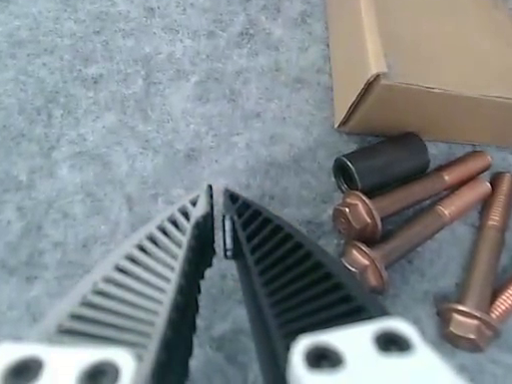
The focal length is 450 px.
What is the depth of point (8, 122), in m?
0.172
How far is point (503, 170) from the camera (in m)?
0.200
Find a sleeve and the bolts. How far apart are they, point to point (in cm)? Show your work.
Sleeve: pixel (381, 163), depth ≈ 17.1 cm
Bolts: pixel (426, 228), depth ≈ 16.9 cm
Offset in the image plane ≈ 2.9 cm
Depth offset = 17.1 - 16.9 = 0.2 cm
Straight-line distance = √(offset in the image plane² + depth offset²) = √(2.9² + 0.2²) = 2.9 cm
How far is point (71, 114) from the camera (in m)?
0.177
